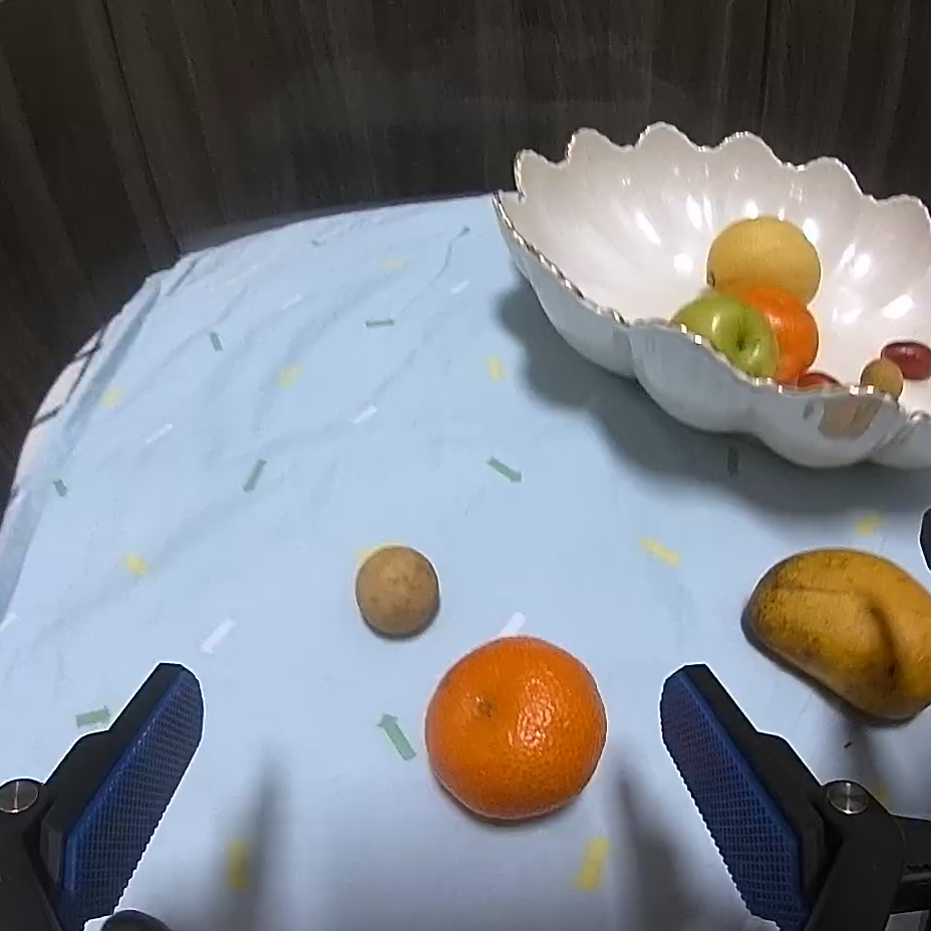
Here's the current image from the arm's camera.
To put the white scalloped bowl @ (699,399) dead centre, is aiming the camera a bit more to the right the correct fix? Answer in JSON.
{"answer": "yes"}
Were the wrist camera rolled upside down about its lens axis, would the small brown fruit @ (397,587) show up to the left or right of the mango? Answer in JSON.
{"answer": "right"}
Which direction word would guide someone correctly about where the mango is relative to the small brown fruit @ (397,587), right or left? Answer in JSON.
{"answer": "right"}
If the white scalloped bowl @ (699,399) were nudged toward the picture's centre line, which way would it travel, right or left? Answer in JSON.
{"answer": "left"}
